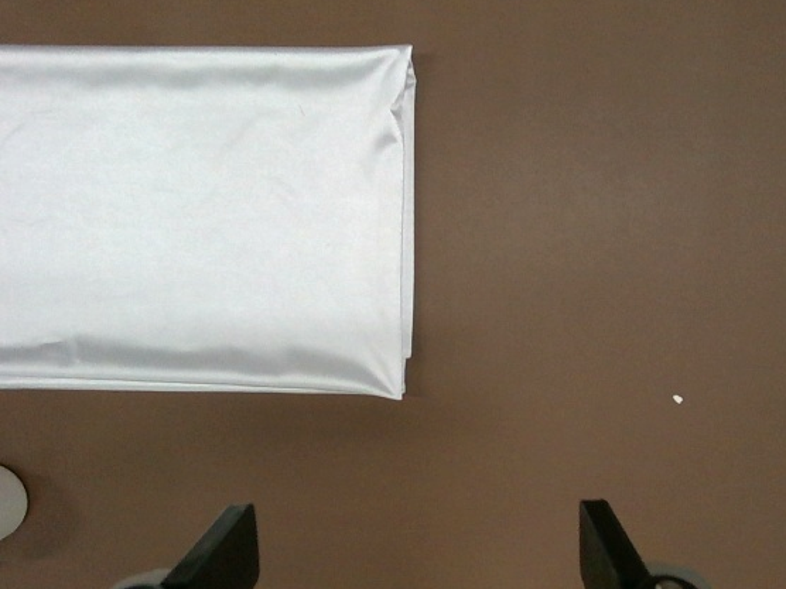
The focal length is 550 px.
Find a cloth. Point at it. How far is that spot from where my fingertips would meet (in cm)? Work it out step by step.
Where the fingertips would meet: pixel (419, 507), depth: about 16.4 cm
Cloth: pixel (208, 213), depth: about 56.0 cm
Forward = object depth - fingertip depth = 56.0 - 16.4 = 39.6 cm
Right of the fingertips: about -24.3 cm
Down from the fingertips: about -15.7 cm
Total distance = sqrt(forward^2 + right^2 + down^2) = sqrt(39.6^2 + (-24.3)^2 + (-15.7)^2) = 49.0 cm
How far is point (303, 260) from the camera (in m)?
0.56
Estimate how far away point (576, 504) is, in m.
0.58
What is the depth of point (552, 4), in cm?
53.6
